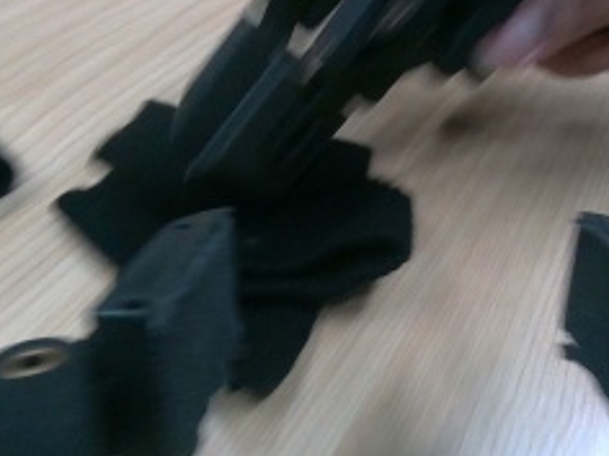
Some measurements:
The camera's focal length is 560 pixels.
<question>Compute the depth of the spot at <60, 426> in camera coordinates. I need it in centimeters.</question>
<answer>Close to 6.1cm.</answer>
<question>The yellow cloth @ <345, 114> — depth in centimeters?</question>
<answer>I don't see the yellow cloth anywhere in the frame.</answer>
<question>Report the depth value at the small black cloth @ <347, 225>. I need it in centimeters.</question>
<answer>The camera is 17.9cm from the small black cloth @ <347, 225>.</answer>
